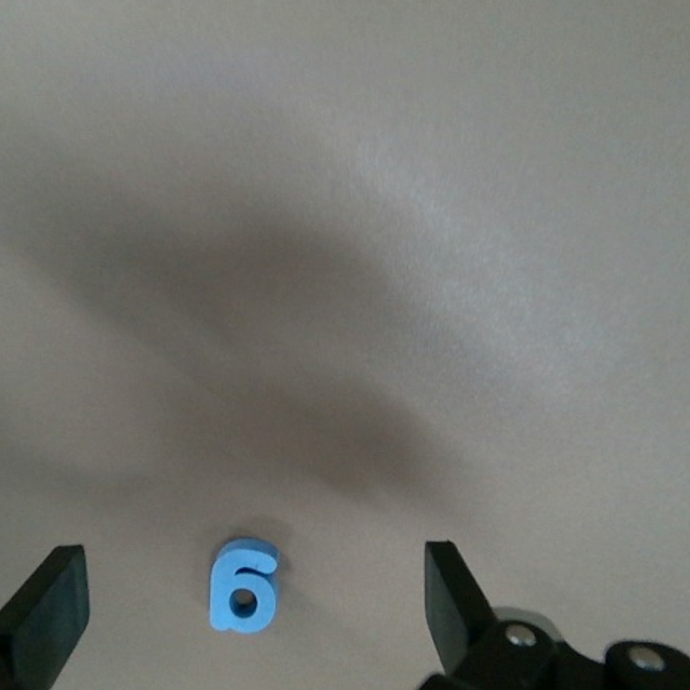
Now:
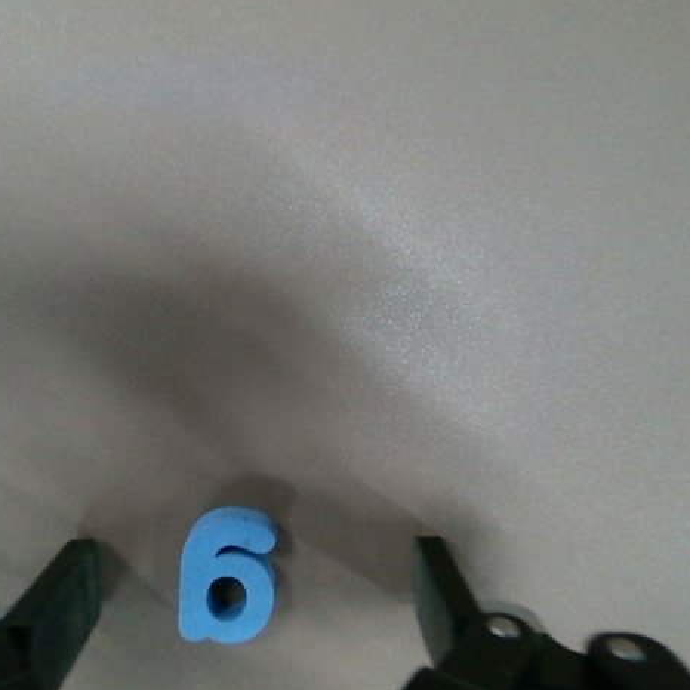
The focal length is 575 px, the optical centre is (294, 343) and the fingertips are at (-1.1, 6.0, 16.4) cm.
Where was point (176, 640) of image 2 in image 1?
[208, 629]
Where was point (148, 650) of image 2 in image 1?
[189, 634]
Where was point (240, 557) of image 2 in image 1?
[252, 576]
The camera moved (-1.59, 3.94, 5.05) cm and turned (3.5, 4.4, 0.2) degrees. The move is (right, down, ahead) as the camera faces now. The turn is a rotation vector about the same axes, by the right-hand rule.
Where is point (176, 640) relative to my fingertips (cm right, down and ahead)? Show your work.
In image 1: (208, 629)
Lens distortion: small
With the camera's turn undone = (208, 629) rotated by (-3.5, -4.4, -0.2) degrees = (160, 679)
Shift in y = 679 − 640 = 39 px
Pixels from centre = 679 − 343 = 336 px
Depth = (focal length × move down − pixels from centre × move ahead) ÷ shift = (575 × 3.94 − 336 × 5.05) ÷ 39 = (2265.5 − 1696.8) ÷ 39 = 568.7 ÷ 39 = 14.6 cm
Right of the camera = (x − centre x) × depth ÷ focal length = (176 − 294) × 14.6 ÷ 575 = -3.0 cm
Down from the camera = (y − centre y) × depth ÷ focal length = (640 − 343) × 14.6 ÷ 575 = 7.5 cm
From the fingertips = (right, down, depth) − fingertips = (-3.0, 7.5, 14.6) − (-1.1, 6.0, 16.4) = (-1.9, 1.5, -1.8) cm
Between the fingers? maybe
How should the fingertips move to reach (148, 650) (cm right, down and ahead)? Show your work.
In image 1: (189, 634)
Lens distortion: small
With the camera's turn undone = (189, 634) rotated by (-3.5, -4.4, -0.2) degrees = (139, 686)
Shift in y = 686 − 650 = 36 px
Pixels from centre = 686 − 343 = 343 px
Depth = (focal length × move down − pixels from centre × move ahead) ÷ shift = (575 × 3.94 − 343 × 5.05) ÷ 36 = (2265.5 − 1732.15) ÷ 36 = 533.35 ÷ 36 = 14.8 cm
Right of the camera = (x − centre x) × depth ÷ focal length = (148 − 294) × 14.8 ÷ 575 = -3.8 cm
Down from the camera = (y − centre y) × depth ÷ focal length = (650 − 343) × 14.8 ÷ 575 = 7.9 cm
From the fingertips = (right, down, depth) − fingertips = (-3.8, 7.9, 14.8) − (-1.1, 6.0, 16.4) = (-2.7, 1.9, -1.6) cm
Between the fingers? no
